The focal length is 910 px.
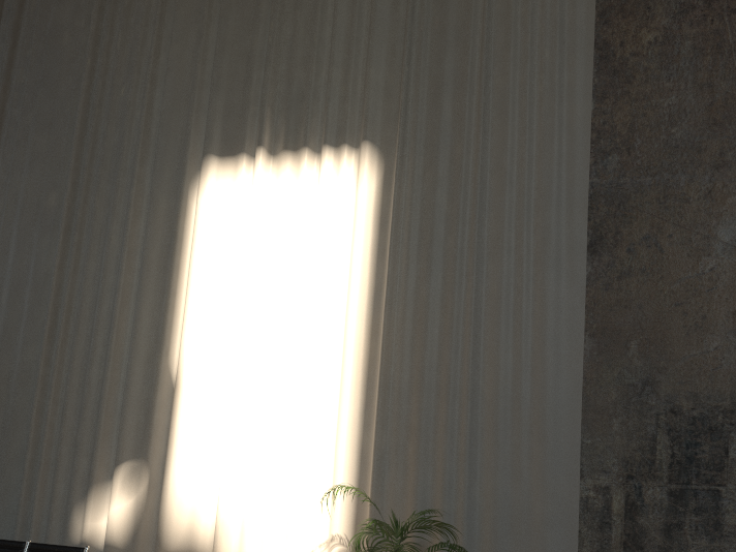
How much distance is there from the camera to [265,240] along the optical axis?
324 inches

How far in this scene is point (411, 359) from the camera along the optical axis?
289 inches

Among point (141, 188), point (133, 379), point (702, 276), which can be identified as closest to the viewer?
point (702, 276)

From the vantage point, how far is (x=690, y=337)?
6.70 metres

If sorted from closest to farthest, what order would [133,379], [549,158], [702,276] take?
[702,276]
[549,158]
[133,379]

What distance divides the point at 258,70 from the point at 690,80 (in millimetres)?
3858

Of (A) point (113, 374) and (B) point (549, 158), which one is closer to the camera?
(B) point (549, 158)

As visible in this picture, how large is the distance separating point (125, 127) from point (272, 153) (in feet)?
5.50

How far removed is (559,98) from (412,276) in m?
1.85

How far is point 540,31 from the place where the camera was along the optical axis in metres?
7.74

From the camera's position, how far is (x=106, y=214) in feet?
29.5

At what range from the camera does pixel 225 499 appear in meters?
7.52

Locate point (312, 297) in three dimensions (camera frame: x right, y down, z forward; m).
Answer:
(-0.47, 0.19, 7.79)

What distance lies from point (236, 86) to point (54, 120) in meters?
2.13

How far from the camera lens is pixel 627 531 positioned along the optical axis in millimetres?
6462

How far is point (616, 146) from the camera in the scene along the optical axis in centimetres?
735

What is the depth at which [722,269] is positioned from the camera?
6.76 meters

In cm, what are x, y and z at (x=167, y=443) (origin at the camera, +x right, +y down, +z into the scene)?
(-176, 148, 790)

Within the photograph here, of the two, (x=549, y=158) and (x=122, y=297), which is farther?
(x=122, y=297)

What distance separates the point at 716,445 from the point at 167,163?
5.51 m

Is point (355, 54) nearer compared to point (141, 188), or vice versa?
point (355, 54)

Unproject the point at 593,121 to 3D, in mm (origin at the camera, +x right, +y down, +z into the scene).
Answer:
(1829, -1241, 7485)

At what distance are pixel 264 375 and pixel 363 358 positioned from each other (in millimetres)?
921
